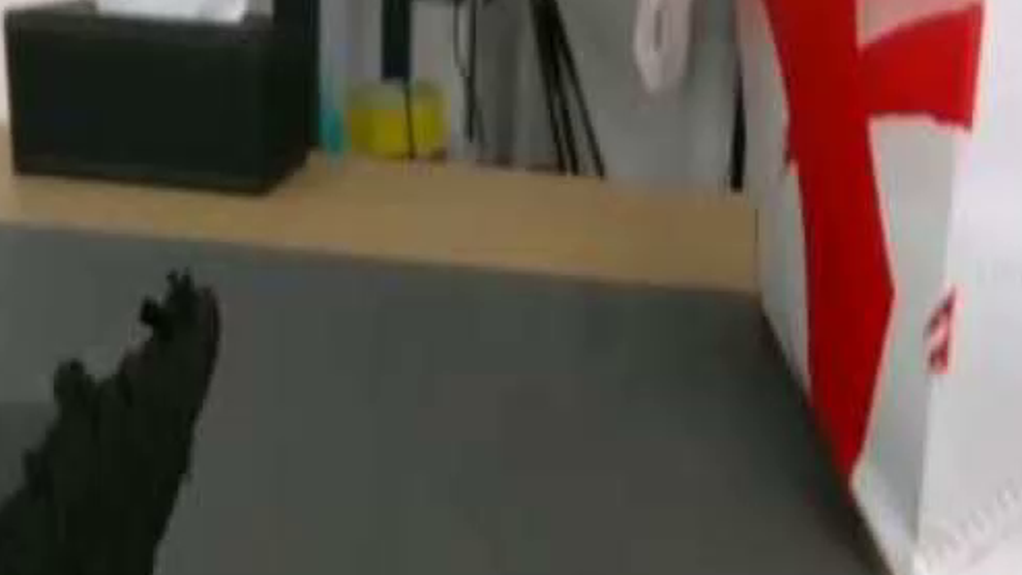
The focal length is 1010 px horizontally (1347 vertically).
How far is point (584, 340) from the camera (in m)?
0.562
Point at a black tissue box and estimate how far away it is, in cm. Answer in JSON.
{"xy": [133, 100], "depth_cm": 75.0}
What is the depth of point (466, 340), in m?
0.553
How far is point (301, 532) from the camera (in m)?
0.390
